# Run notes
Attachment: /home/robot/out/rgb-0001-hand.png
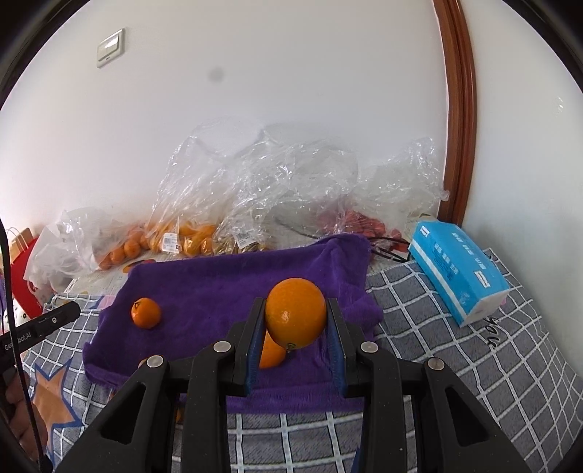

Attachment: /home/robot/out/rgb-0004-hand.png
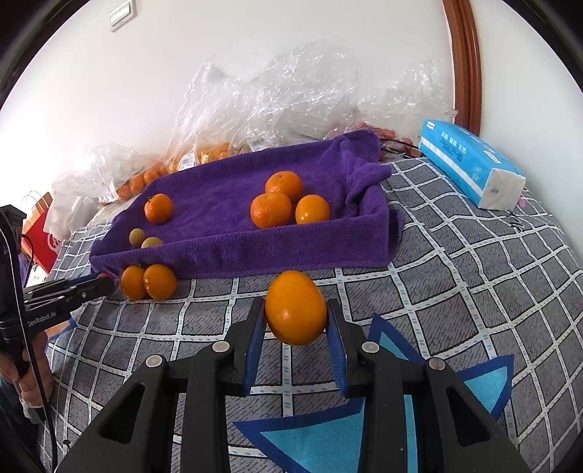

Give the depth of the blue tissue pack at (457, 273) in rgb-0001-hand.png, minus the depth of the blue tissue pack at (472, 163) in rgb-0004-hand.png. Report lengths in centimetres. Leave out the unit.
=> 3.6
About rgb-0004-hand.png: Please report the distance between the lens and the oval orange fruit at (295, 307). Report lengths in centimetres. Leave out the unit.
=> 10.2
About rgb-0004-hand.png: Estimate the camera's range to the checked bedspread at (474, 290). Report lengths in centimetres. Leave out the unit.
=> 12.5
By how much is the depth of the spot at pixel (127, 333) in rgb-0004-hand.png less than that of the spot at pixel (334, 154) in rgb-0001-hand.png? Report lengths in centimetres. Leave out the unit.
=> 10.1
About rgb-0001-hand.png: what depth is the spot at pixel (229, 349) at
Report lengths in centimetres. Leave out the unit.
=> 7.3
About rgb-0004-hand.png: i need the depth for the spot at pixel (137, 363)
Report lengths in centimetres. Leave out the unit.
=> 12.6
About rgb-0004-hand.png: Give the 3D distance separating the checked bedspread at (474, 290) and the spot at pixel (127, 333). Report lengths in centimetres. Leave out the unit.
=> 28.7
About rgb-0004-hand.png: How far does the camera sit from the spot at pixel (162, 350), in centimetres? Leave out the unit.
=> 13.7
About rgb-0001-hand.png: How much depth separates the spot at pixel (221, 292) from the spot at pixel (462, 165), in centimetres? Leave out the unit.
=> 9.9
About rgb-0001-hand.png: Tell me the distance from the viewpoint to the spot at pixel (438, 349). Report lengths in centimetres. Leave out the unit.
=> 18.7
